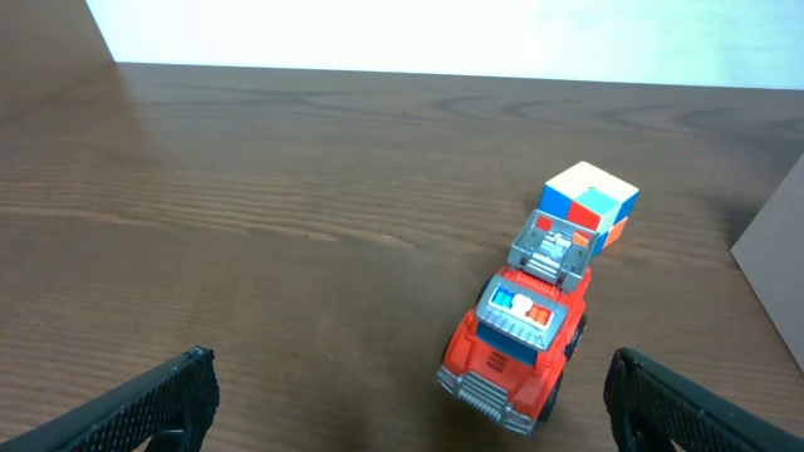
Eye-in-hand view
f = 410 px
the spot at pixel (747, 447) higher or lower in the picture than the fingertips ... lower
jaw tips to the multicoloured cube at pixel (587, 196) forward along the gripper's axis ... 0.203 metres
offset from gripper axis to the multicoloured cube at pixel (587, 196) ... 0.132 metres to the right, 0.037 metres down
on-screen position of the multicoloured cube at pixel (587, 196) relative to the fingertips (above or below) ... above
